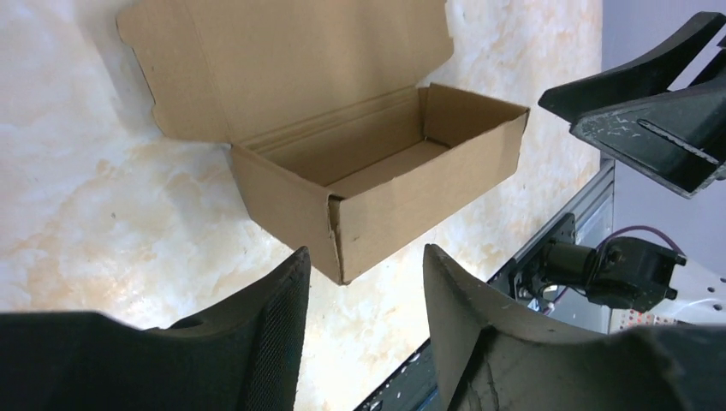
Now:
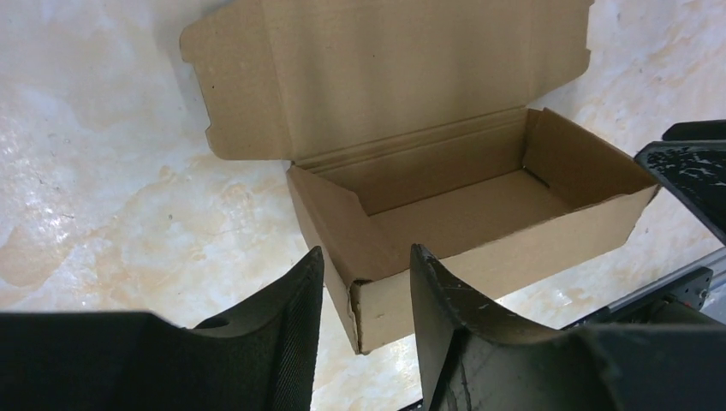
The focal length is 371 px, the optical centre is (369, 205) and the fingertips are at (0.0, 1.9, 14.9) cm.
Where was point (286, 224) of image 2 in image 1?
[234, 211]
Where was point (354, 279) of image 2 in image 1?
[330, 195]
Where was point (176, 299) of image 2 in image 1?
[129, 309]
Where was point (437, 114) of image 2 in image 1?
[349, 95]
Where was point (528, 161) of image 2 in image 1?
[428, 131]
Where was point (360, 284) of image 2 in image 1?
[339, 200]
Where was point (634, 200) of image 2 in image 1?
[515, 129]
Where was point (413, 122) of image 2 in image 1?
[329, 104]
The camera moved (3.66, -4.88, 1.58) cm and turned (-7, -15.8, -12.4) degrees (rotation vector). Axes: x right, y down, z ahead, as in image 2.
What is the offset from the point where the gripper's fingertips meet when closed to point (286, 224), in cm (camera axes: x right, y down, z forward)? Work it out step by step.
Match in image 1: (234, 211)
Lens distortion: small
With the camera's turn undone = (234, 211) rotated by (7, 15.8, 12.4) degrees = (347, 149)
Parallax in y = 149 - 224 = -75 px
Pixels from centre = 149 - 205 = -56 px
Depth = (focal length × move down - pixels from centre × move ahead) / parallax = (371 × (-4.88) - (-56) × 1.58) / (-75) = (-1810.48 - (-88.48)) / (-75) = -1722 / (-75) = 23.0 cm
Right of the camera = (x - centre x) × depth / focal length = (286 - 369) × 23.0 / 371 = -5.1 cm
Down from the camera = (y - centre y) × depth / focal length = (224 - 205) × 23.0 / 371 = 1.2 cm
Offset = (right, down, depth) - fingertips = (-5.1, 1.2, 23.0) - (0.0, 1.9, 14.9) = (-5.1, -0.7, 8.1) cm
Between the fingers? no
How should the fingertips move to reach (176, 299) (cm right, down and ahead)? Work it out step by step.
Match in image 1: (129, 309)
Lens distortion: small
With the camera's turn undone = (129, 309) rotated by (7, 15.8, 12.4) degrees = (248, 216)
Parallax in y = 216 - 299 = -83 px
Pixels from centre = 216 - 205 = 11 px
Depth = (focal length × move down - pixels from centre × move ahead) / parallax = (371 × (-4.88) - 11 × 1.58) / (-83) = (-1810.48 - 17.38) / (-83) = -1827.86 / (-83) = 22.0 cm
Right of the camera = (x - centre x) × depth / focal length = (176 - 369) × 22.0 / 371 = -11.4 cm
Down from the camera = (y - centre y) × depth / focal length = (299 - 205) × 22.0 / 371 = 5.6 cm
Offset = (right, down, depth) - fingertips = (-11.4, 5.6, 22.0) - (0.0, 1.9, 14.9) = (-11.4, 3.7, 7.1) cm
Between the fingers? no
